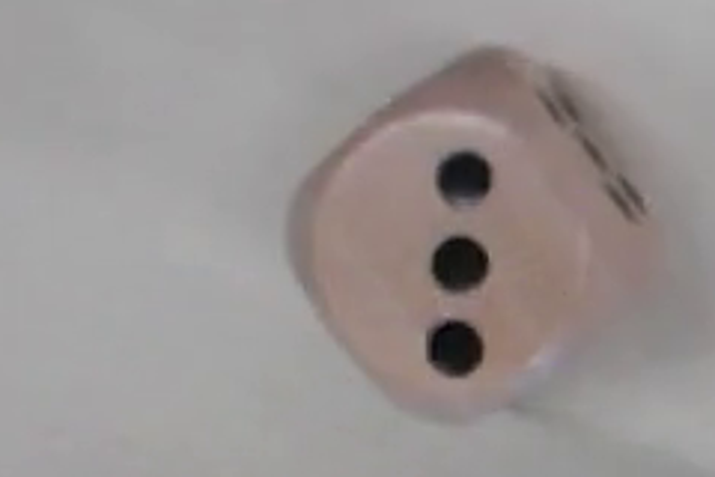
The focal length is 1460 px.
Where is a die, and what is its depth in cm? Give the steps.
Pixel: (469, 234)
Opposite edges: (375, 110), (569, 352)
Size in the image = sqrt((569 - 375)^2 + (352 - 110)^2) = 310 px
Actual size ≈ 3.0 cm
Distance from the camera = focal length * actual size / size in the image = 1460 * 3.0 / 310 = 14.1 cm
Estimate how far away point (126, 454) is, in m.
0.18
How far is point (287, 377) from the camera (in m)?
0.18
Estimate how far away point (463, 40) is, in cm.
16.3
